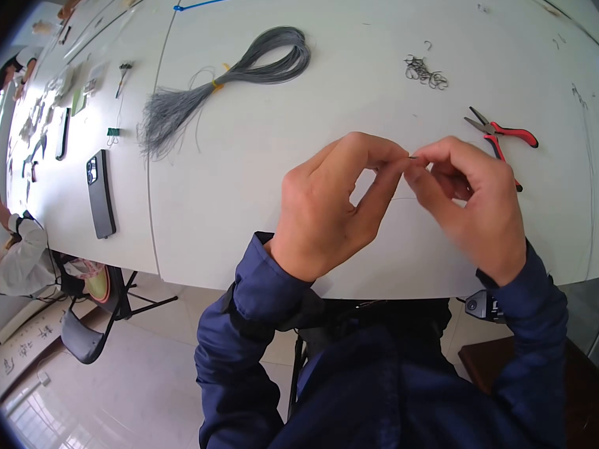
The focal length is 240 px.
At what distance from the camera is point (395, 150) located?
5.54 inches

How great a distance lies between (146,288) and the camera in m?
1.396

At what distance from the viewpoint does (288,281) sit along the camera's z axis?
19.0 centimetres

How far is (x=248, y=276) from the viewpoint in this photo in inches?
8.04

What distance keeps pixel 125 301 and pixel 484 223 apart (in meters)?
1.272

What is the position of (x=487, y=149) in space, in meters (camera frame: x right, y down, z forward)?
(0.219, -0.094, 0.212)

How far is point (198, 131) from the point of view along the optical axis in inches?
11.13

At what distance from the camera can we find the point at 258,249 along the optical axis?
0.207 meters

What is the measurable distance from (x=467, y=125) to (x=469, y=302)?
206mm

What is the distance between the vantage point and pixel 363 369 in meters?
0.252

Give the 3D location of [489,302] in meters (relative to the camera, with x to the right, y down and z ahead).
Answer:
(0.200, 0.082, 0.187)

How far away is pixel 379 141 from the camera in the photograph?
13.5 centimetres

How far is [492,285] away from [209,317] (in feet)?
0.968

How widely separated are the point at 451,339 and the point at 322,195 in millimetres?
1437

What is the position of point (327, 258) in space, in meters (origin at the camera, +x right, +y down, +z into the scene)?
(0.019, 0.023, 0.166)

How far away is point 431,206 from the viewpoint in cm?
15.8

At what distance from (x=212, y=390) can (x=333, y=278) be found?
0.681 ft
